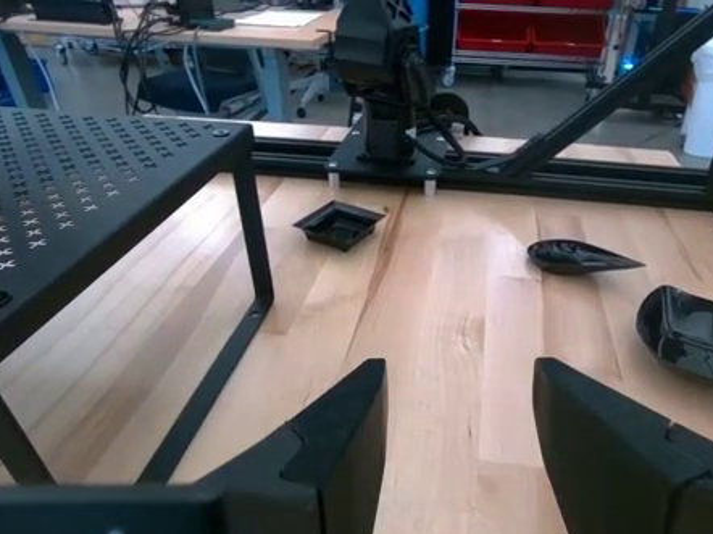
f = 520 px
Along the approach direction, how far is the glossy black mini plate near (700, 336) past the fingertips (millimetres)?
222 millimetres

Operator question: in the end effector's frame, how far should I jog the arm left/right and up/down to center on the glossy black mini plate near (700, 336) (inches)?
Right: 7 inches, down: 4 inches

